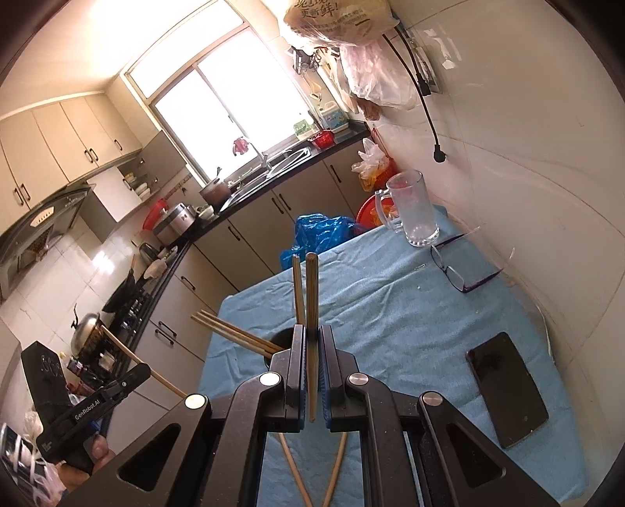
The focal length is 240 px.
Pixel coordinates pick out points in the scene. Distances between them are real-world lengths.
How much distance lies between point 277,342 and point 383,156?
1.078 metres

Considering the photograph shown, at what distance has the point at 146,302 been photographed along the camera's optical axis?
112.5cm

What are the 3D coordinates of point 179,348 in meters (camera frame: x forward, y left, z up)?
(1.138, 0.709, -0.433)

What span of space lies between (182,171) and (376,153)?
1636 mm

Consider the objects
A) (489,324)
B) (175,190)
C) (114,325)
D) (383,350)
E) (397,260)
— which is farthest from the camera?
(175,190)

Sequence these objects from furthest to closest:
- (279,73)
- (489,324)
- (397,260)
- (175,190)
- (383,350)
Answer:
1. (175,190)
2. (279,73)
3. (397,260)
4. (383,350)
5. (489,324)

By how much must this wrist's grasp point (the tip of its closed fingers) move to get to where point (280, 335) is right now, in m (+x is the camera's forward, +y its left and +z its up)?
(0.246, 0.046, -0.071)

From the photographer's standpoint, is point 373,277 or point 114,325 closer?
point 373,277

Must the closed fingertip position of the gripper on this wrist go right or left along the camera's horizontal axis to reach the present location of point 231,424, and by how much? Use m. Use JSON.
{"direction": "left", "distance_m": 0.023}

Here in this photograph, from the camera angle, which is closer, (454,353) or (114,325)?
(454,353)

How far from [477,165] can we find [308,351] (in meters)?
0.565

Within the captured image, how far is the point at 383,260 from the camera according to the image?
1.720ft

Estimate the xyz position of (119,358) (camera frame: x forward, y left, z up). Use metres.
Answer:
(0.814, 0.895, -0.423)

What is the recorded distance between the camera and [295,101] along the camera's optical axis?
1592 millimetres

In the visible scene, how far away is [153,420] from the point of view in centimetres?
75.9

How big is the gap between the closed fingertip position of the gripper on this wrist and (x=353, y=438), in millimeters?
268

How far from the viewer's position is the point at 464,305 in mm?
339

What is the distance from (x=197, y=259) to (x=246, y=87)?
145.0 centimetres

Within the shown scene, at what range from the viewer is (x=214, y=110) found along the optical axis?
1.582 meters

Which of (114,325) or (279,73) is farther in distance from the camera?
(279,73)

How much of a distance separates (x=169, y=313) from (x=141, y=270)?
73.7 cm

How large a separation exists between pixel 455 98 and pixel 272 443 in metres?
0.759

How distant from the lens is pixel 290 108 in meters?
1.625

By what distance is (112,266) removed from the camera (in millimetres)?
1371

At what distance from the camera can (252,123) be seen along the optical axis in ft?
5.522

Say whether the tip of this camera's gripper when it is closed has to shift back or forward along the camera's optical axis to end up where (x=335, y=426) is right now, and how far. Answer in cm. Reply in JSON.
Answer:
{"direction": "back", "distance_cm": 6.3}

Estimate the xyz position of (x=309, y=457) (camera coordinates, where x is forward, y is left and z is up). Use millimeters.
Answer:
(285, -2, -288)
